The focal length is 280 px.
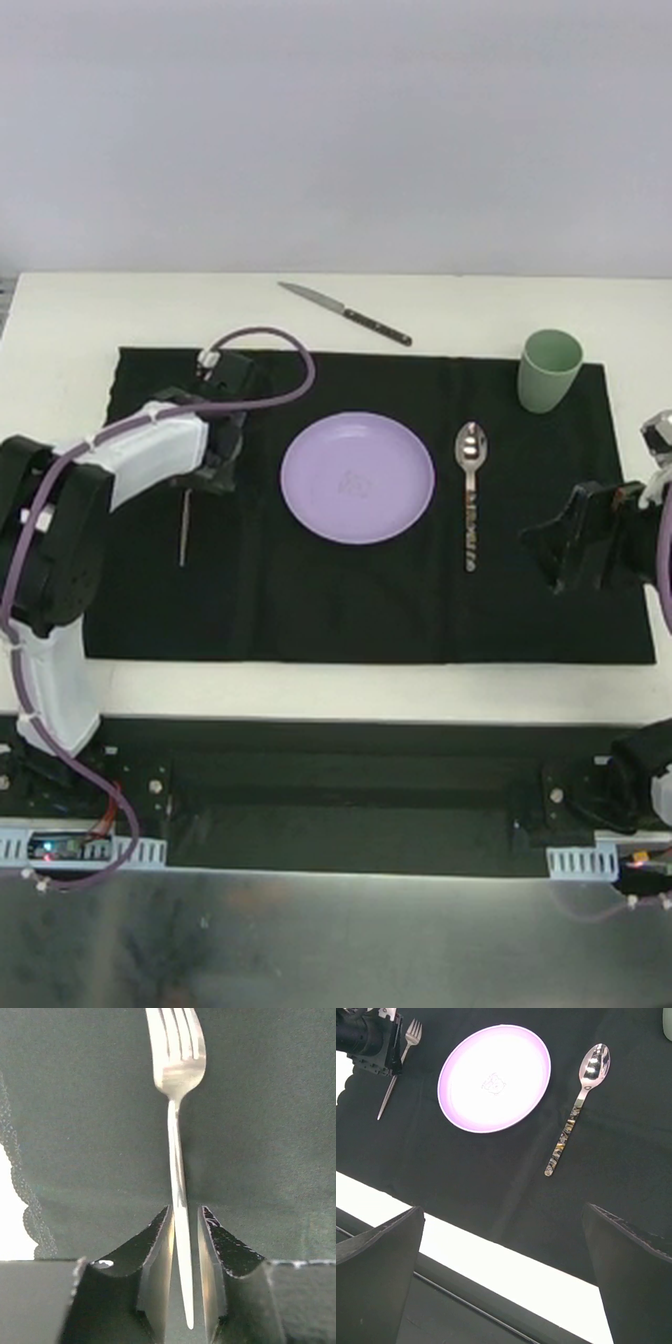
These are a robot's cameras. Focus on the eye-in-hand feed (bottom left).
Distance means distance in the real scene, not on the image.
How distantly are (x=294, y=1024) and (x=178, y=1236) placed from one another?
12.5 centimetres

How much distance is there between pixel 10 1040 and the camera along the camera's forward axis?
0.166 m

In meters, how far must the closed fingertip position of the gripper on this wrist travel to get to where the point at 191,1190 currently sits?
0.014

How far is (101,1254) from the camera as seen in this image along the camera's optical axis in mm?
209

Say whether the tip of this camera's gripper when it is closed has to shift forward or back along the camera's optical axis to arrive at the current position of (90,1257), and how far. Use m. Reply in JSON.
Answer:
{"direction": "forward", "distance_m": 0.066}

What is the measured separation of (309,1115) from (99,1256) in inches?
6.82

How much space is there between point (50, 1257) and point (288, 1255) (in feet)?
0.625

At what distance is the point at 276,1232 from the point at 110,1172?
10.5 cm

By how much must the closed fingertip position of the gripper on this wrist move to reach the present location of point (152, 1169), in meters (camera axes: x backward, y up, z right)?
(-0.012, 0.023, -0.018)

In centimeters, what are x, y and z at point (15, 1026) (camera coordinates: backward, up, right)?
(-16.1, 8.4, -8.5)

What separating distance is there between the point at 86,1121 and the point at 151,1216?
0.227 ft

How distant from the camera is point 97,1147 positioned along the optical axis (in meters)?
0.171

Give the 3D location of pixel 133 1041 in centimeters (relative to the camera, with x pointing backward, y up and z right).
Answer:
(-13.7, 6.6, -1.7)

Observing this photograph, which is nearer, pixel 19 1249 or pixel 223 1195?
pixel 223 1195

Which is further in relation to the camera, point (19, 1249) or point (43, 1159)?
point (19, 1249)

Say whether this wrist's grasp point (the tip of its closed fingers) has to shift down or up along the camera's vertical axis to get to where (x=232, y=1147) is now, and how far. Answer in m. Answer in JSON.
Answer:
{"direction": "up", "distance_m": 0.034}

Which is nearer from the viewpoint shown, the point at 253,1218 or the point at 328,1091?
the point at 328,1091

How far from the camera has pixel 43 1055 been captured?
16.1 cm

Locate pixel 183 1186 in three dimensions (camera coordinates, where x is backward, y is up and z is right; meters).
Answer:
(-0.153, -0.006, 0.009)

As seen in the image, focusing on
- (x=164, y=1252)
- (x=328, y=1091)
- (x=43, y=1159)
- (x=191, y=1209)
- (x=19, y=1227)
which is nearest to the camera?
(x=164, y=1252)

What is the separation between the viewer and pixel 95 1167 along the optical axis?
0.178m

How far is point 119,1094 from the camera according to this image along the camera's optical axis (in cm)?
15.1

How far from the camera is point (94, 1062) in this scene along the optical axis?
0.149 metres

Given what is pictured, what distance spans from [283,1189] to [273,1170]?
0.011 m

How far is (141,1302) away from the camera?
52 millimetres

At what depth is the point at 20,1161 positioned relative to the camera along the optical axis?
0.670 ft

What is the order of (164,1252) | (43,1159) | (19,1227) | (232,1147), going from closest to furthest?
(164,1252)
(232,1147)
(43,1159)
(19,1227)
